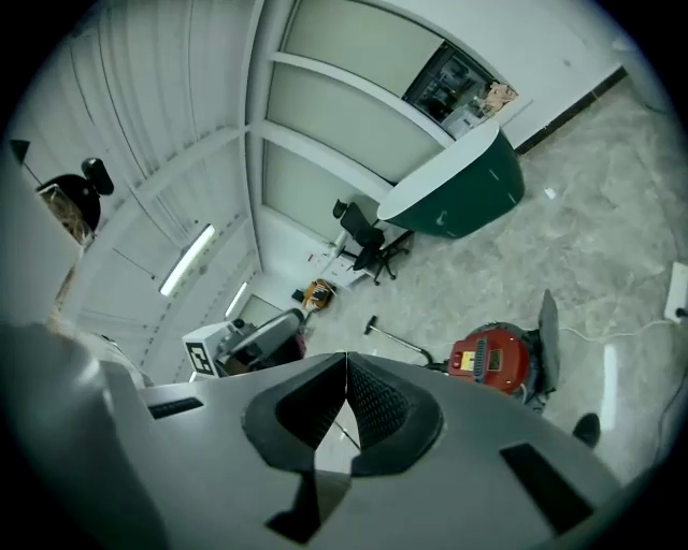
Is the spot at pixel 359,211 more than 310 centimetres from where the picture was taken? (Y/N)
N
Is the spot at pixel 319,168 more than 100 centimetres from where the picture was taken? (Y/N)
Y
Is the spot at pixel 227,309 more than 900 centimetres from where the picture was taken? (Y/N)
N
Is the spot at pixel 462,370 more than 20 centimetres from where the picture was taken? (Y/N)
Y
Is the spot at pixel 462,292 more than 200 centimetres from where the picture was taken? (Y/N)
N
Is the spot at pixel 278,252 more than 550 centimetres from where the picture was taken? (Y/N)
N
